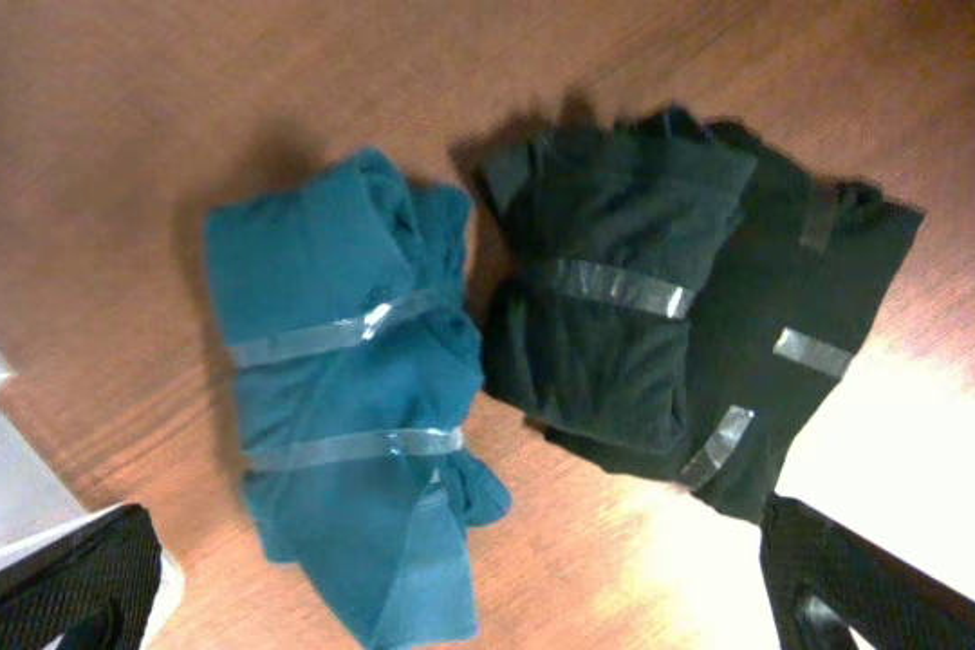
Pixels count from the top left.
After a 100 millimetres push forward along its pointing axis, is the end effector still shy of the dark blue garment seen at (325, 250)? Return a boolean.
true

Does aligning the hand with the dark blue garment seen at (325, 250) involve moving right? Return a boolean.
false

